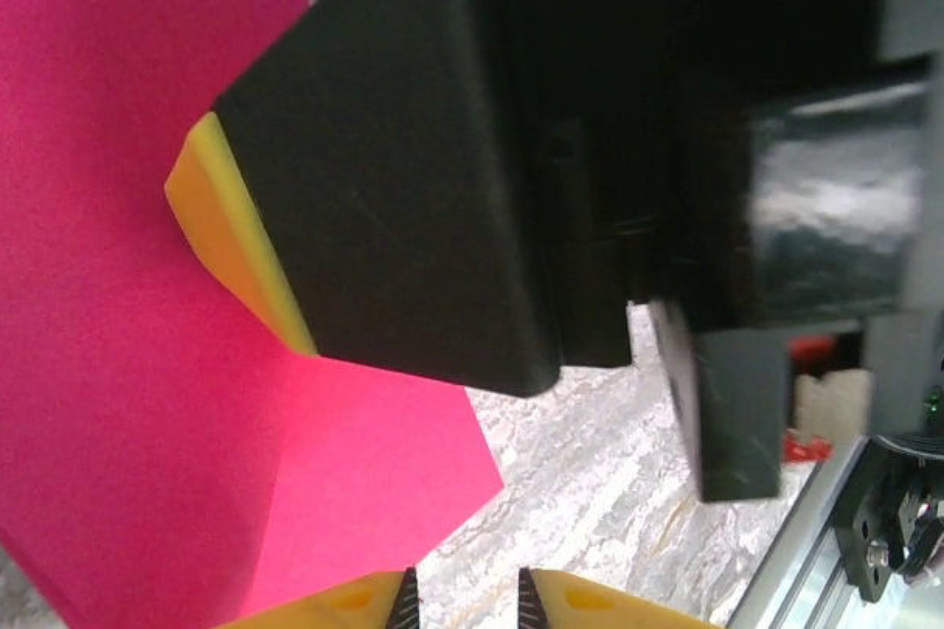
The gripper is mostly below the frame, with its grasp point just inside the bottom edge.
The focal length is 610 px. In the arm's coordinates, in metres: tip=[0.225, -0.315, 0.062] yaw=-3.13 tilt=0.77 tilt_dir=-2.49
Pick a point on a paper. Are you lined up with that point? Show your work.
Paper: at (111, 389)
Spot straight below the gripper: (325, 530)
Error right in the image ≈ -0.042 m
Error up in the image ≈ 0.032 m
Image right, in the arm's axes = (cos(yaw), sin(yaw)) = (cos(-3.13), sin(-3.13)) = (-1.000, -0.012)
Image up, in the arm's axes = (-sin(yaw), cos(yaw)) = (0.012, -1.000)
Move = error right * image right + error up * image up = -0.042 * (-1.000, -0.012) + 0.032 * (0.012, -1.000) = (0.042, -0.031) m
Target = tip + move = (0.225, -0.315) + (0.042, -0.031) = (0.267, -0.346) m
Distance to move = sqrt(0.042^2 + (-0.031)^2) = 0.052 m
Lined up (within 0.02 m)? 0.052 >= 0.02, so no
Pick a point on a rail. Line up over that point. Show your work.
Rail: at (803, 550)
Spot straight below the gripper: (325, 530)
Error right in the image ≈ 0.247 m
Error up in the image ≈ -0.053 m
Image right, in the arm's axes = (cos(yaw), sin(yaw)) = (cos(-3.13), sin(-3.13)) = (-1.000, -0.012)
Image up, in the arm's axes = (-sin(yaw), cos(yaw)) = (0.012, -1.000)
Move = error right * image right + error up * image up = 0.247 * (-1.000, -0.012) + (-0.053) * (0.012, -1.000) = (-0.248, 0.050) m
Target = tip + move = (0.225, -0.315) + (-0.248, 0.050) = (-0.023, -0.265) m
Distance to move = sqrt((-0.248)^2 + 0.050^2) = 0.253 m
Already lined up (within 0.02 m)? 0.253 >= 0.02, so no
